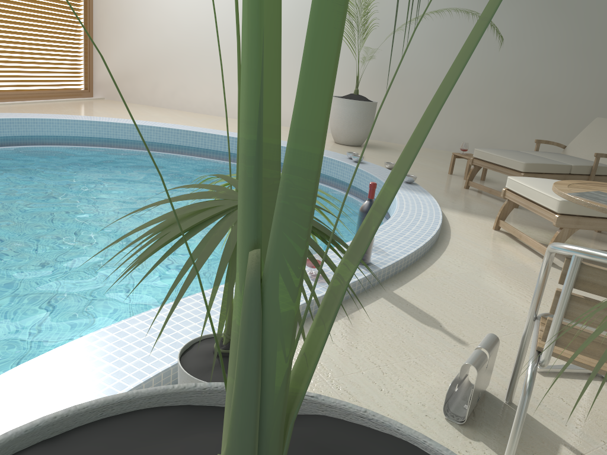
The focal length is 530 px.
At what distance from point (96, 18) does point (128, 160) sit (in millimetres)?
4411

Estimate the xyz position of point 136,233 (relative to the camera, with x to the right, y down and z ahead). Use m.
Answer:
(-1.20, 0.04, 3.78)

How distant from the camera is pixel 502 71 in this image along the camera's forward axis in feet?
25.4

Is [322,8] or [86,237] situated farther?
[86,237]

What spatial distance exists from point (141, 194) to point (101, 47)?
565 cm

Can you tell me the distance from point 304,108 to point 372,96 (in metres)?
8.38

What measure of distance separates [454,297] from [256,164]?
261cm

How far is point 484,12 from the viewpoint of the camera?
30 centimetres

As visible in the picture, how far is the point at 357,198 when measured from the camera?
557 centimetres

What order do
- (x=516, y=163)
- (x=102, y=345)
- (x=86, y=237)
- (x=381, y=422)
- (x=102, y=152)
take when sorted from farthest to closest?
(x=102, y=152) → (x=516, y=163) → (x=86, y=237) → (x=102, y=345) → (x=381, y=422)

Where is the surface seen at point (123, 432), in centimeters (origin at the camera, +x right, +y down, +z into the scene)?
(-21, 24, 61)

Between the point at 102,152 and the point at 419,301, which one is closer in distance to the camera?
the point at 419,301

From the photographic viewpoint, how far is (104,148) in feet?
21.5

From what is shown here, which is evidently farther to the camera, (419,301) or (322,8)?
(419,301)

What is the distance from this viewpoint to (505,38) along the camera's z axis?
7627 millimetres

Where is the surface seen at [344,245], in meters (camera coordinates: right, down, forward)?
(0.07, 0.03, 0.96)

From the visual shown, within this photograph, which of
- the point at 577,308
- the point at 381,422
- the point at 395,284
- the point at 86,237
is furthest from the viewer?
the point at 86,237

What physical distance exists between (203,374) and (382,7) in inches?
304

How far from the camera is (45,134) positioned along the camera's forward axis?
6187 mm

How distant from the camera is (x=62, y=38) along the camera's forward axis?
8.81 meters

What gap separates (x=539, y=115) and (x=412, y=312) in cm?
643

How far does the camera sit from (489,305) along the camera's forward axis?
105 inches

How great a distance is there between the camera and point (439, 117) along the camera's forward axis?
813cm
